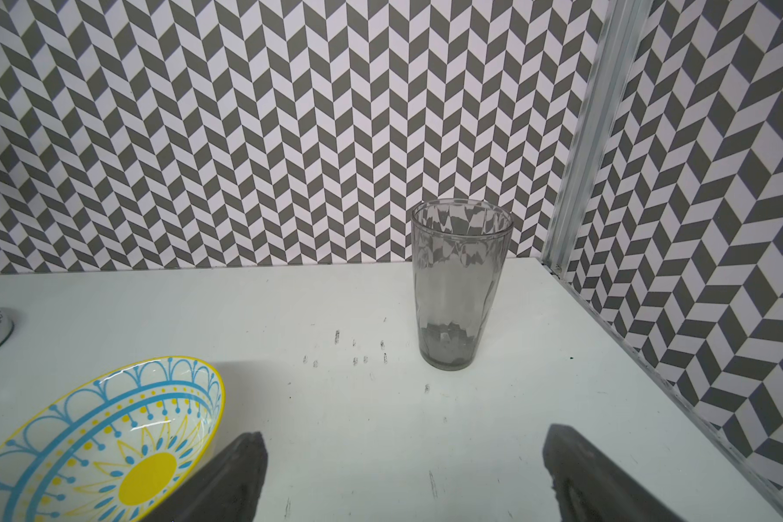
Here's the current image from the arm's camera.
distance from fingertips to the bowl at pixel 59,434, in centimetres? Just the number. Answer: 25.4
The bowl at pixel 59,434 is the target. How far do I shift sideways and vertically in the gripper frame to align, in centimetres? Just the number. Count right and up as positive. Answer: [-22.8, -9.0]
